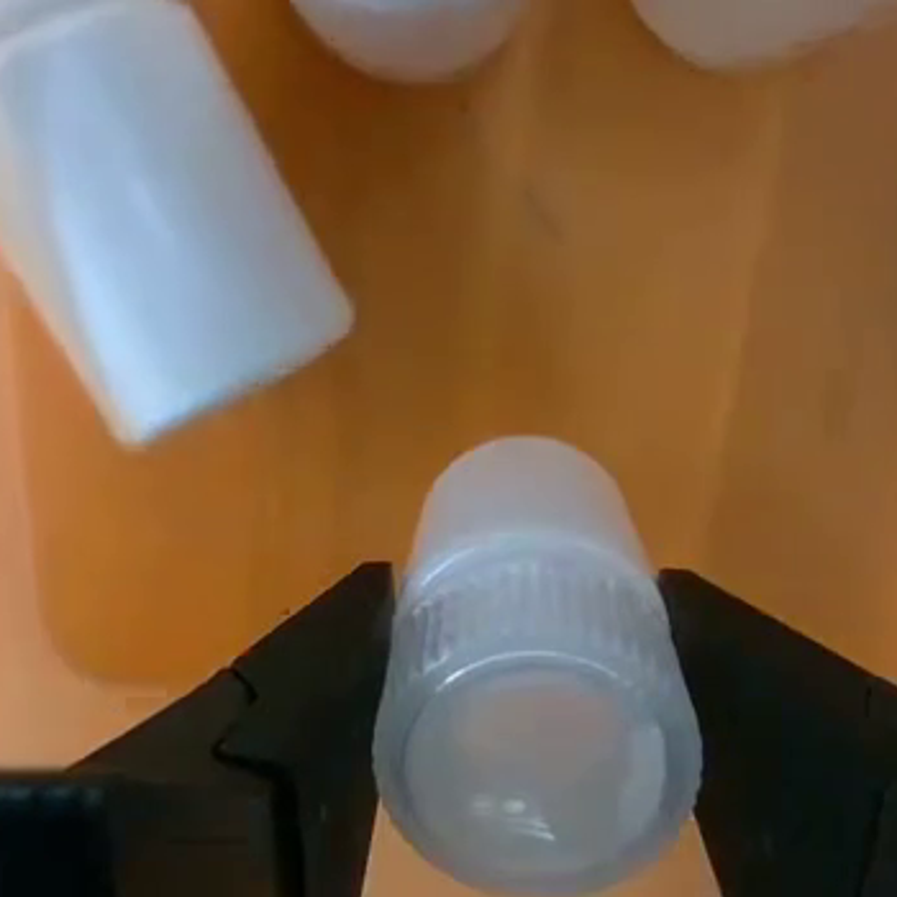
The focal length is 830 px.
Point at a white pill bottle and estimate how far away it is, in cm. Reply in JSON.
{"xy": [536, 672], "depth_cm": 8.3}
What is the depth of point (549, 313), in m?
0.15
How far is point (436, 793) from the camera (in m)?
0.09
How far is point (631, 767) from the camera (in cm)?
8.4
